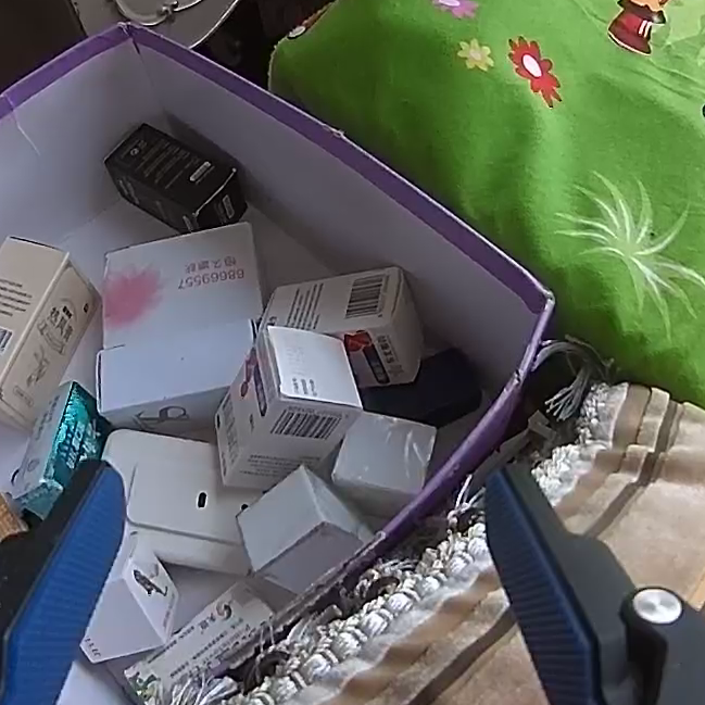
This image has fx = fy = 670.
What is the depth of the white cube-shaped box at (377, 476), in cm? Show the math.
Actual size ≈ 4.4 cm
Opposite edges: (368, 516), (392, 418)
Size in pixels = √((392 − 368)² + (516 − 418)²) = 101 px
Depth = focal length × actual size / size in pixels = 670 × 4.4 / 101 = 29.2 cm
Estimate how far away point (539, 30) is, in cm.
29.1
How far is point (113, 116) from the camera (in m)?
0.404
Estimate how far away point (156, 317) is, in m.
0.343
